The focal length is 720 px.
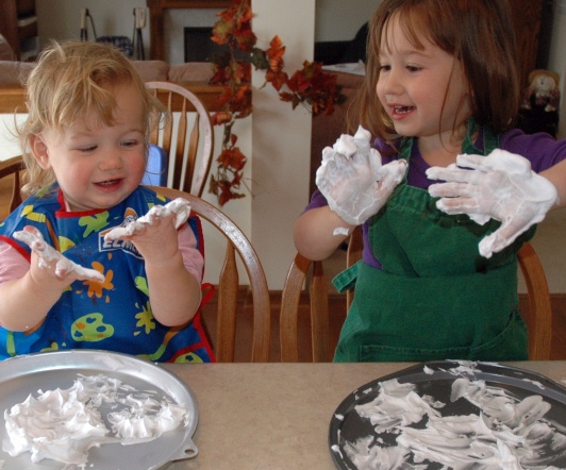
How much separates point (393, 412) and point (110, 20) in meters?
6.78

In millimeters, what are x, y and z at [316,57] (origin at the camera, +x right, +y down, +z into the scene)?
(286, -1513, 6177)

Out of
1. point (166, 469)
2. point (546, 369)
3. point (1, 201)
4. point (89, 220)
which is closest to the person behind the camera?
point (166, 469)

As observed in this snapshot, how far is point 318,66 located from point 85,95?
5.40ft

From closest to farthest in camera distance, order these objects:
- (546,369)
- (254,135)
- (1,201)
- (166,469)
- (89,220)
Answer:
(166,469)
(546,369)
(89,220)
(1,201)
(254,135)

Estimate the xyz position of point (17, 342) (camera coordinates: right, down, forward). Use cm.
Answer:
(-44, 18, 120)

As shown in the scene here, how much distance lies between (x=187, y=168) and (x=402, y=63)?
1.26 m

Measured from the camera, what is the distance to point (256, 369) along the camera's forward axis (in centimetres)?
101

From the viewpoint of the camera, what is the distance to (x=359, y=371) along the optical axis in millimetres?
1009

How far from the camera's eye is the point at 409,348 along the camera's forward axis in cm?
124

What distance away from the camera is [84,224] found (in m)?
1.22

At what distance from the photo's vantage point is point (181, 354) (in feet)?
4.21

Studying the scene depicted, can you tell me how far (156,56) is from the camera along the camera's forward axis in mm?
7066

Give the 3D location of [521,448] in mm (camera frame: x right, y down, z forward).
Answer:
(277, 247, 838)

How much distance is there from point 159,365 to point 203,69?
3.23m

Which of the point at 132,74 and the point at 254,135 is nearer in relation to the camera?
the point at 132,74

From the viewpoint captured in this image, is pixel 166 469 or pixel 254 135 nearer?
pixel 166 469

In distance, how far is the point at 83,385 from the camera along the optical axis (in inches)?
37.4

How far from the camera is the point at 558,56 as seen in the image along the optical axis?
5.40 meters

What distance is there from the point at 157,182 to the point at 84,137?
2.83 feet

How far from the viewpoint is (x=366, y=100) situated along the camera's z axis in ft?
4.33

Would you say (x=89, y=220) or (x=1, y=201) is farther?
(x=1, y=201)

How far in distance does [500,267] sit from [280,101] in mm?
1658
